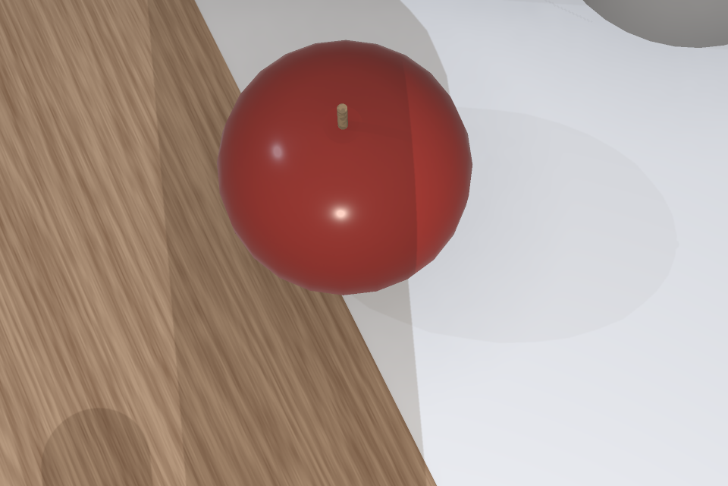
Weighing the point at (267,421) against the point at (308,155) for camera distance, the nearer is the point at (308,155).
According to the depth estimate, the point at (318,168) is 0.28 m from the camera.
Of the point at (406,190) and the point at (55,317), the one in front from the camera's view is the point at (406,190).
